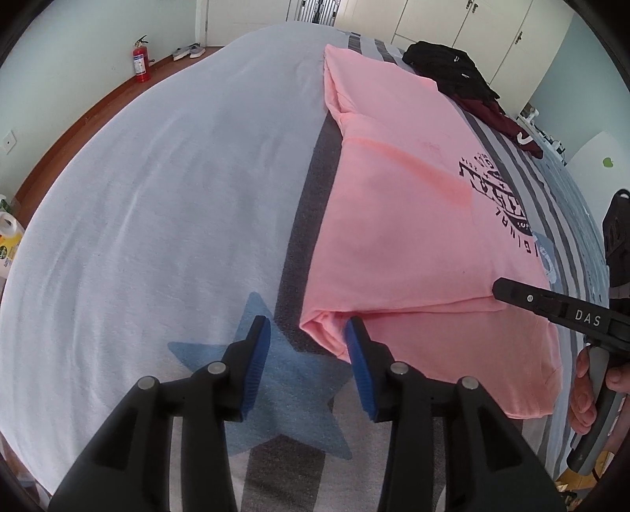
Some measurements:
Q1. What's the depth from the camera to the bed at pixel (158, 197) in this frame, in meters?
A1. 0.160

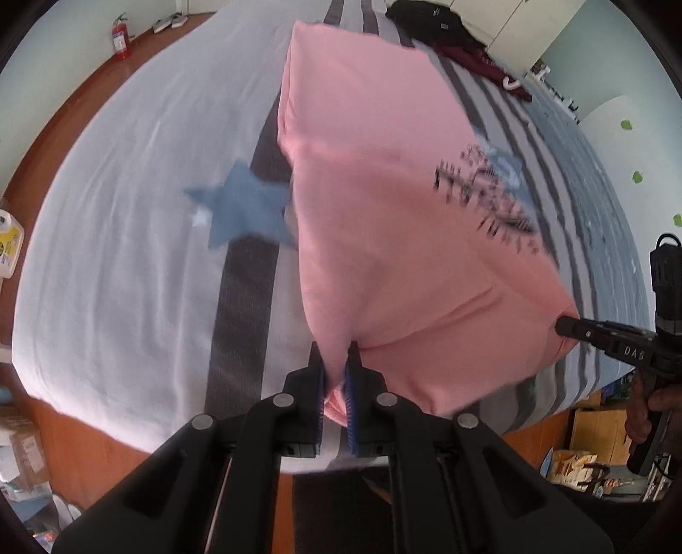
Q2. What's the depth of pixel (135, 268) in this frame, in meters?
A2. 0.174

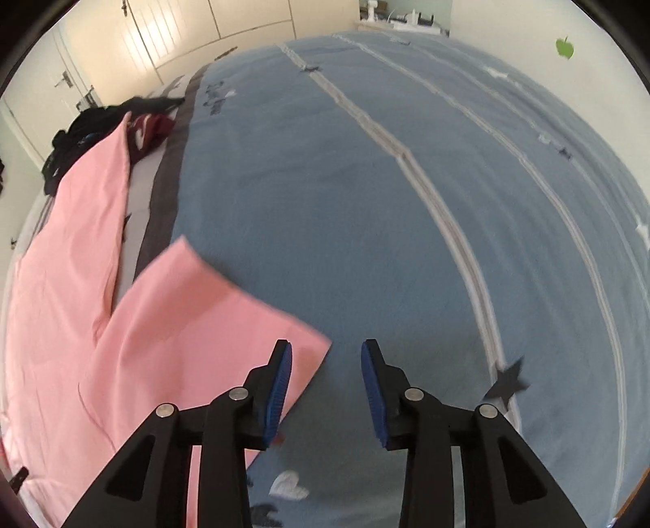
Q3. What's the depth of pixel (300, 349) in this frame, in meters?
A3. 0.155

